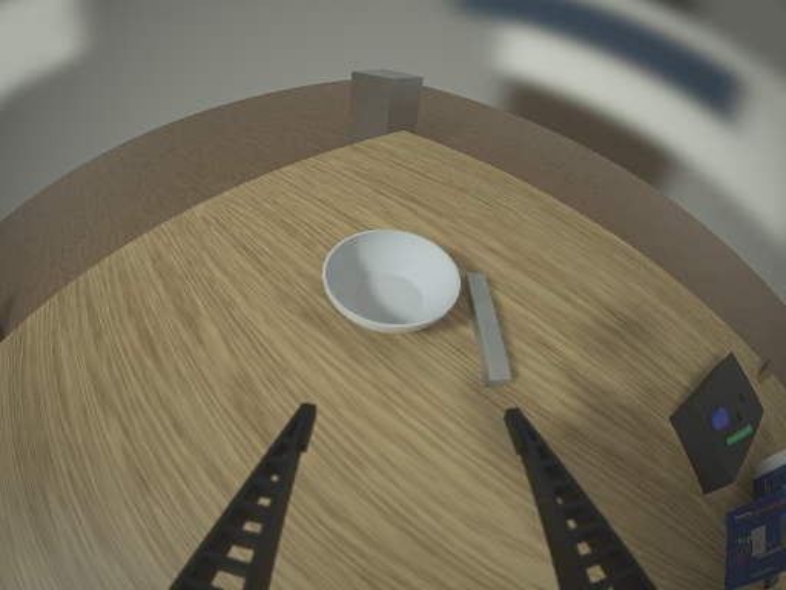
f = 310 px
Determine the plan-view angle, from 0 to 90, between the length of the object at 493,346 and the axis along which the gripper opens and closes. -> About 88 degrees
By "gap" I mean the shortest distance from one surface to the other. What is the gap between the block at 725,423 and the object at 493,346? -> About 175 mm
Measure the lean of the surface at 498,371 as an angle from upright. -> About 89 degrees
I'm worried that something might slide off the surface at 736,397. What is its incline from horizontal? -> About 1 degree
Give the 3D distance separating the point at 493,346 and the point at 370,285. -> About 107 mm
